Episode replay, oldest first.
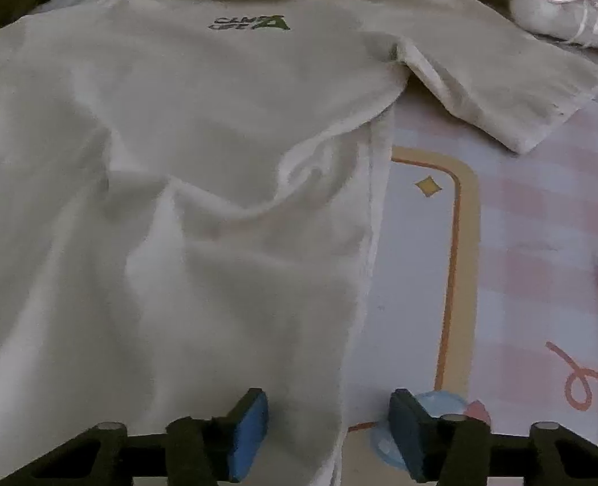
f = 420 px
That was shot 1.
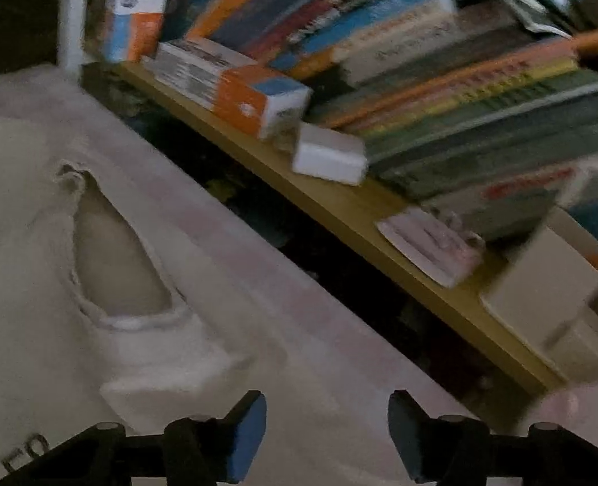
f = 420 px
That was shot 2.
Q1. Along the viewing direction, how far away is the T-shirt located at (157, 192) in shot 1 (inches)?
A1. 9.0 in.

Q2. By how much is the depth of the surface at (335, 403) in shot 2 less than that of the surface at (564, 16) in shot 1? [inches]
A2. 3.0 in.

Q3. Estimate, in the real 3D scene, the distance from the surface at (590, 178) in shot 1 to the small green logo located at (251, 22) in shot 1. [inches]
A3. 11.9 in.

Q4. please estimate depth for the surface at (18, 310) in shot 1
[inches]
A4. 7.6 in.

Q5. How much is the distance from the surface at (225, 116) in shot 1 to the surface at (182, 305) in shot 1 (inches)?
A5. 5.4 in.

